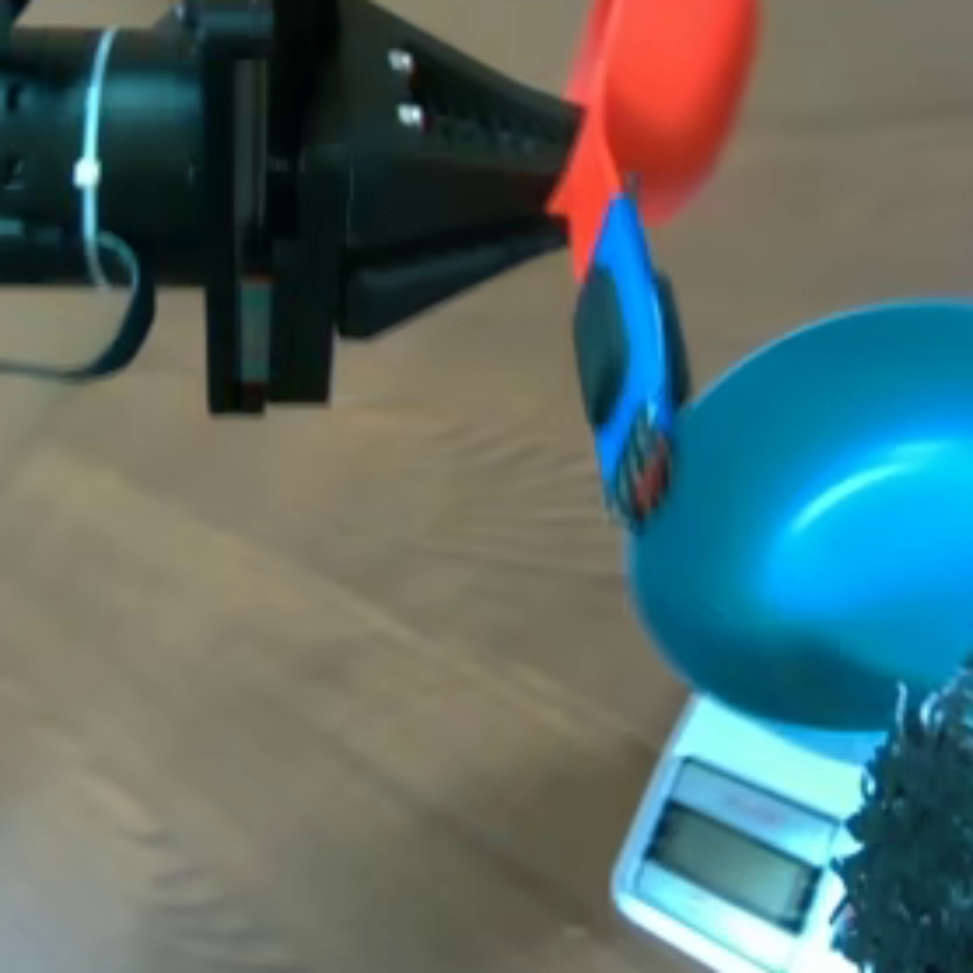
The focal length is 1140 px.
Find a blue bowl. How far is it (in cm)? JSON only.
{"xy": [915, 509], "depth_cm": 42.1}
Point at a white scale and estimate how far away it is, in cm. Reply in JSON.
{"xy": [729, 883], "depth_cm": 39.8}
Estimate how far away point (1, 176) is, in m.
0.219
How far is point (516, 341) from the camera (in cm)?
70.3
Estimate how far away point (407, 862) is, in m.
0.504
